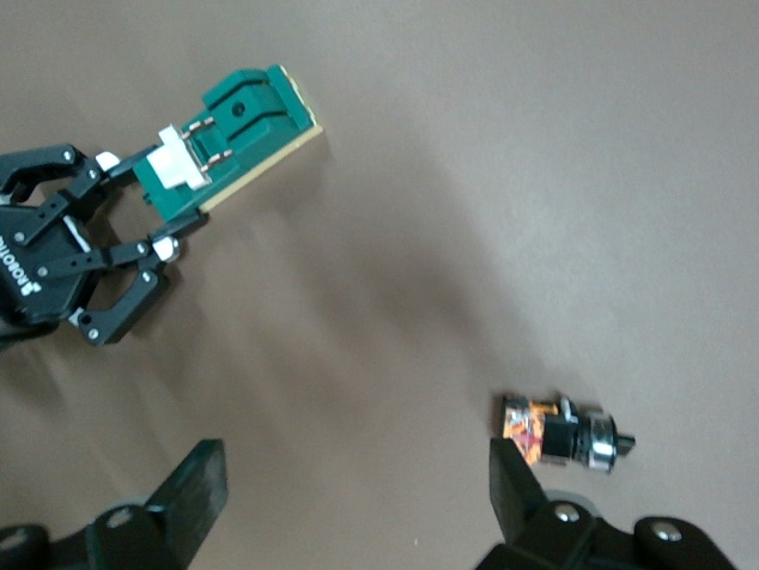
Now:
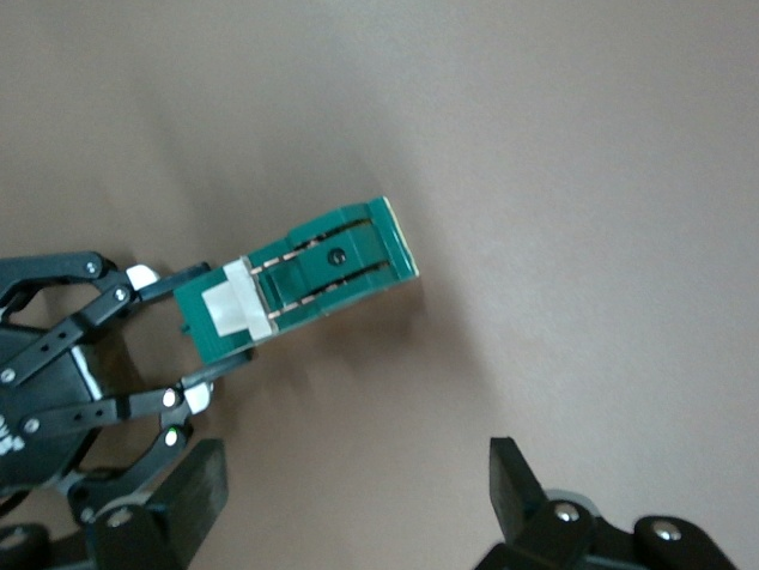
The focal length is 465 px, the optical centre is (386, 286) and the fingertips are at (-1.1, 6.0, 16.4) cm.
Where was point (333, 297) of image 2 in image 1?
[247, 148]
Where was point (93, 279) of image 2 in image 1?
[71, 165]
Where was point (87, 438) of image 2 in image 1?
[87, 285]
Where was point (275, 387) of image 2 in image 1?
[229, 242]
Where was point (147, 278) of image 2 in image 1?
[112, 161]
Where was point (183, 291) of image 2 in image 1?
[139, 166]
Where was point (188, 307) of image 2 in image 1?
[144, 176]
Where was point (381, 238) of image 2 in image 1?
[279, 96]
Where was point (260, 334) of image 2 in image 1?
[196, 184]
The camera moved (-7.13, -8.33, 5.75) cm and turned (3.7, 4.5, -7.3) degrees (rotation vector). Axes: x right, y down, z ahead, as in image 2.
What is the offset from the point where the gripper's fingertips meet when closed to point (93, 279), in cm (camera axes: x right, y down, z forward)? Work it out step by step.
Same point in image 1: (71, 165)
Lens distortion: small
Corrected for the turn = (71, 165) rotated by (-3.7, -4.5, 7.3) degrees = (38, 148)
Parallax in y = 148 - 279 = -131 px
Pixels from centre = 148 - 286 = -138 px
Depth = (focal length * move down - pixels from centre * move ahead) / parallax = (465 * (-8.33) - (-138) * 5.75) / (-131) = (-3873.45 - (-793.5)) / (-131) = -3079.95 / (-131) = 23.5 cm
Right of the camera = (x - centre x) * depth / focal length = (93 - 386) * 23.5 / 465 = -14.8 cm
Down from the camera = (y - centre y) * depth / focal length = (279 - 286) * 23.5 / 465 = -0.4 cm
Offset = (right, down, depth) - fingertips = (-14.8, -0.4, 23.5) - (-1.1, 6.0, 16.4) = (-13.7, -6.4, 7.1) cm
Would the fingertips close on that exact spot? no
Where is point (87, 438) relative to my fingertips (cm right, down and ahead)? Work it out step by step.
Same point in image 1: (87, 285)
Lens distortion: small
Corrected for the turn = (87, 285) rotated by (-3.7, -4.5, 7.3) degrees = (34, 273)
Parallax in y = 273 - 438 = -165 px
Pixels from centre = 273 - 286 = -13 px
Depth = (focal length * move down - pixels from centre * move ahead) / parallax = (465 * (-8.33) - (-13) * 5.75) / (-165) = (-3873.45 - (-74.75)) / (-165) = -3798.7 / (-165) = 23.0 cm
Right of the camera = (x - centre x) * depth / focal length = (87 - 386) * 23.0 / 465 = -14.8 cm
Down from the camera = (y - centre y) * depth / focal length = (438 - 286) * 23.0 / 465 = 7.5 cm
Offset = (right, down, depth) - fingertips = (-14.8, 7.5, 23.0) - (-1.1, 6.0, 16.4) = (-13.7, 1.5, 6.6) cm
Would the fingertips close on that exact spot? no
